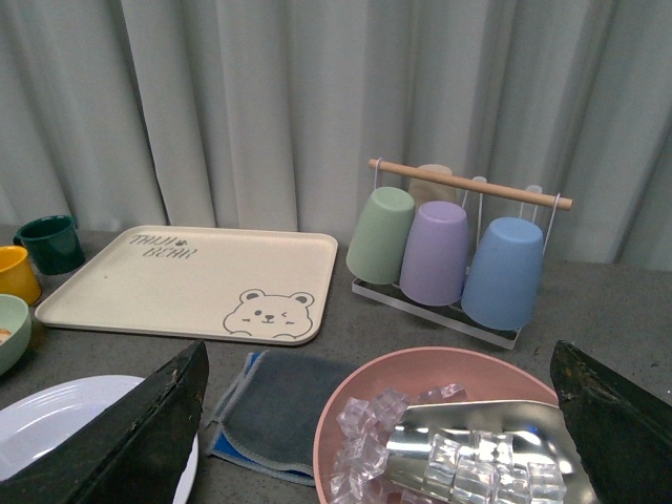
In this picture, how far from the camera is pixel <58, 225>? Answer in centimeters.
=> 66.1
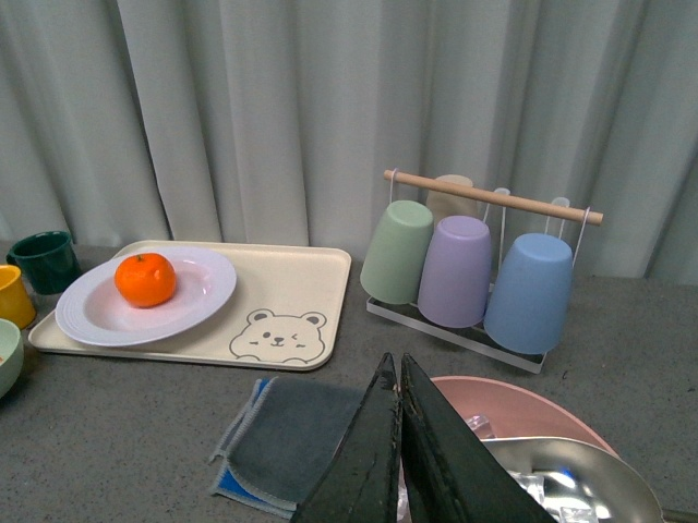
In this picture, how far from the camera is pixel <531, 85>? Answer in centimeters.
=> 58.7
